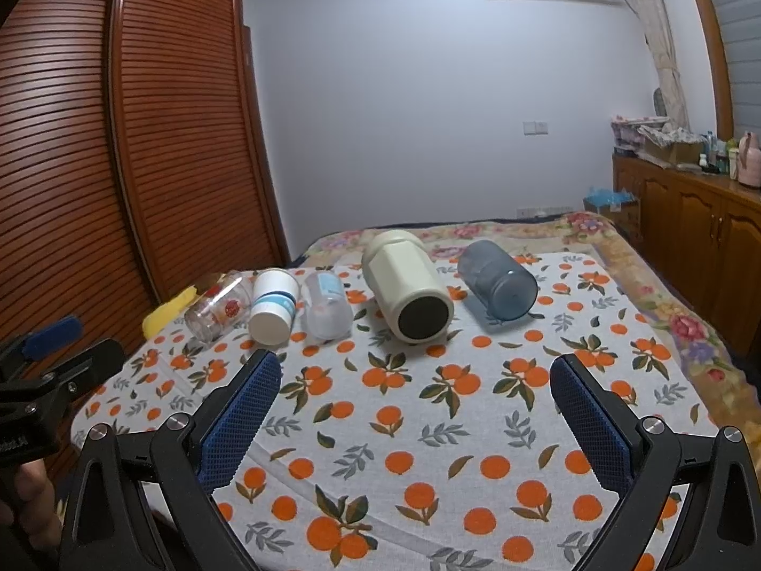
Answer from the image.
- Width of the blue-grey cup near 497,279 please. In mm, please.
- 62 millimeters
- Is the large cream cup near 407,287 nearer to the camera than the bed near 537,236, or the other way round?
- the large cream cup
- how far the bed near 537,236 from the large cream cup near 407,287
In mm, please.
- 1146 millimeters
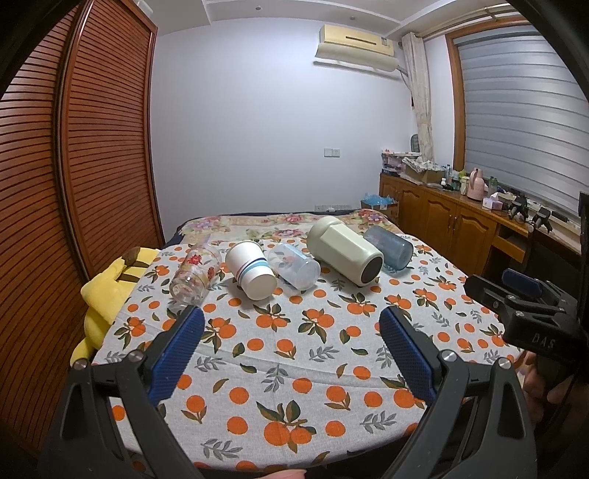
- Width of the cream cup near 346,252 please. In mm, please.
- 75 millimeters
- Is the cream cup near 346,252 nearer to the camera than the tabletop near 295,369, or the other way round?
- the tabletop
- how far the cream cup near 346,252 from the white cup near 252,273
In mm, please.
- 159 millimeters
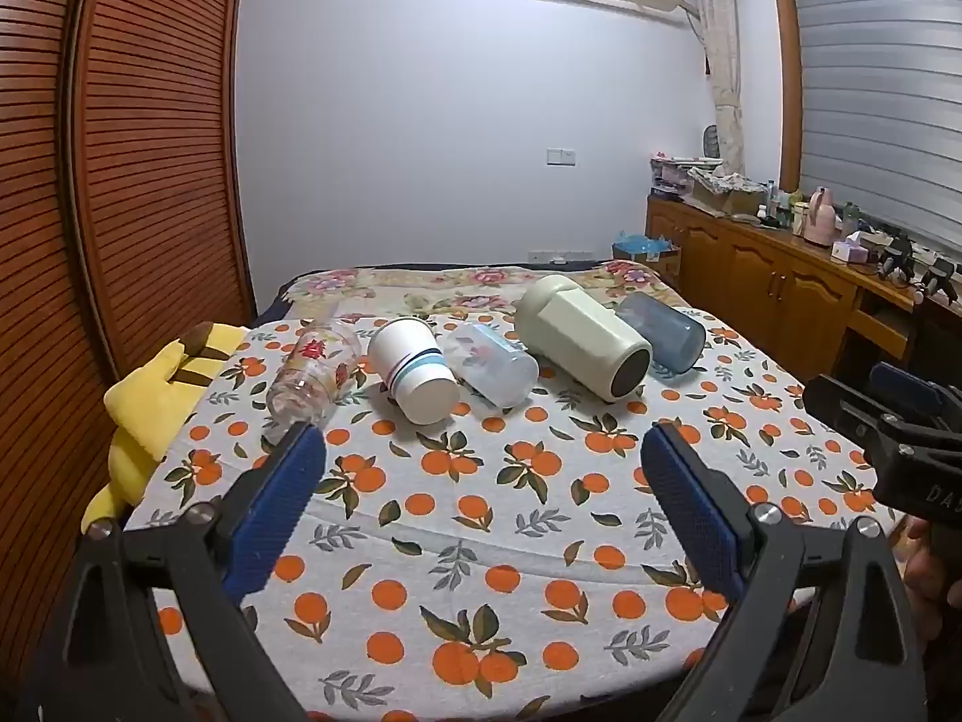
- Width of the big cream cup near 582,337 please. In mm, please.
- 75 millimeters
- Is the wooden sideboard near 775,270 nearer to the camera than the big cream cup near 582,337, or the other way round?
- the big cream cup
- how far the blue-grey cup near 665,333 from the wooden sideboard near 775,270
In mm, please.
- 1400 millimeters
